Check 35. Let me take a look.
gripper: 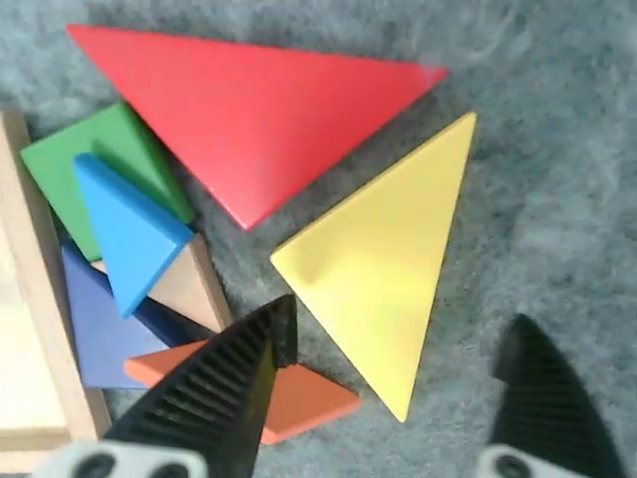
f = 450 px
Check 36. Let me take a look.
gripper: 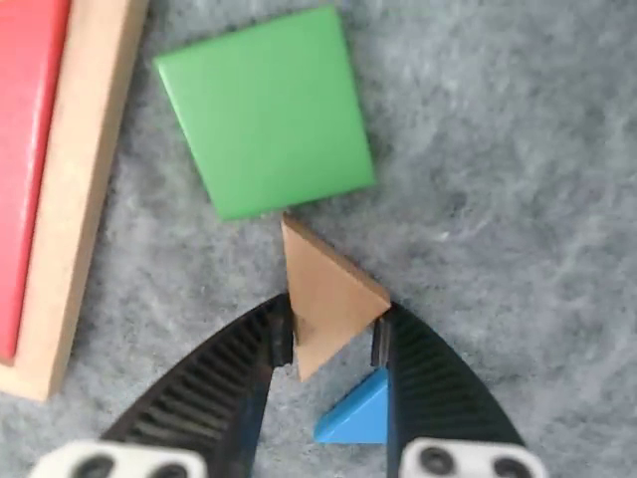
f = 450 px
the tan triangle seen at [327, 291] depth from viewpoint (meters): 0.112
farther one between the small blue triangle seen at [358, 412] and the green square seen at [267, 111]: small blue triangle
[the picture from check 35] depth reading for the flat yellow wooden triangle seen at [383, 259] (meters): 0.132
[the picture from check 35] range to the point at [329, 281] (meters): 0.136
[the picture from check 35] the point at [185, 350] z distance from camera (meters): 0.139
